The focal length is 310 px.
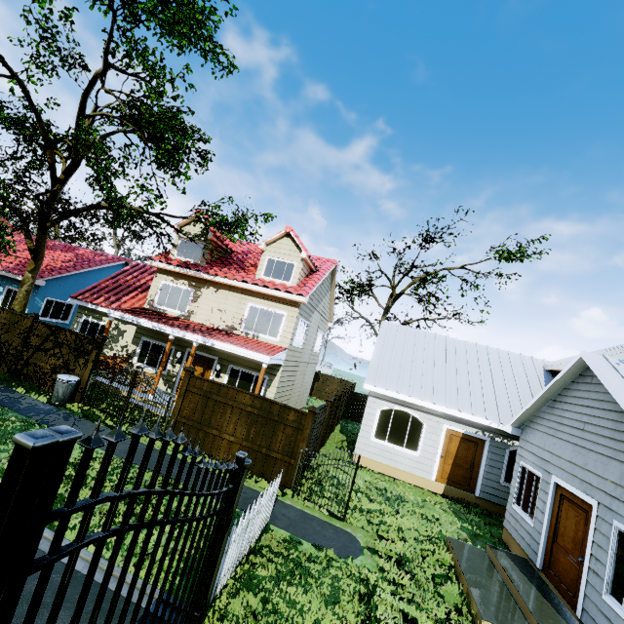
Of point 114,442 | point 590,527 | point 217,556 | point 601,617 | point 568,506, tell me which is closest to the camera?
point 114,442

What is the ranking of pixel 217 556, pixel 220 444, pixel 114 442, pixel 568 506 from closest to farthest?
pixel 114 442 → pixel 217 556 → pixel 568 506 → pixel 220 444

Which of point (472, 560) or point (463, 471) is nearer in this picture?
point (472, 560)

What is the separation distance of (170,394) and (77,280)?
40.3ft

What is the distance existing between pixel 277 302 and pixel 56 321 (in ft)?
51.4

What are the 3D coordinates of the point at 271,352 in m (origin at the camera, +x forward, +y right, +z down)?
(12.73, -1.65, 1.65)

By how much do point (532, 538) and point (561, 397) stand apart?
149 inches

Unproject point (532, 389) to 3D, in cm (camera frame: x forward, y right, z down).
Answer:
(1330, 942, 331)

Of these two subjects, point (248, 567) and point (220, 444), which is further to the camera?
point (220, 444)

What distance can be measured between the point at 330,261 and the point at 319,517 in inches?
506

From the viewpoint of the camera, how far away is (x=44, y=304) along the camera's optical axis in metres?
19.0

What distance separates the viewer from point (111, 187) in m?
13.1

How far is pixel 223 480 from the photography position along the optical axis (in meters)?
4.12

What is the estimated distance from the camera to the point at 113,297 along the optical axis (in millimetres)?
17594

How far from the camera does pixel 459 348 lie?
15312mm

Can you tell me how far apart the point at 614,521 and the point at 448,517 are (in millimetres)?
5473

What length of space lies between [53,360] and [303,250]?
35.6ft

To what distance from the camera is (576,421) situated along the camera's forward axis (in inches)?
303

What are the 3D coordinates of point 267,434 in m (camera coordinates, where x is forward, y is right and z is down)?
(9.69, -1.38, 3.80)

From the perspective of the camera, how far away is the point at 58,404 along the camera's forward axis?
10766 millimetres

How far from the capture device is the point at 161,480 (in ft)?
26.2

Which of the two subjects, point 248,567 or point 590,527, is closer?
point 248,567

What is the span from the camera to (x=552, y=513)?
778cm
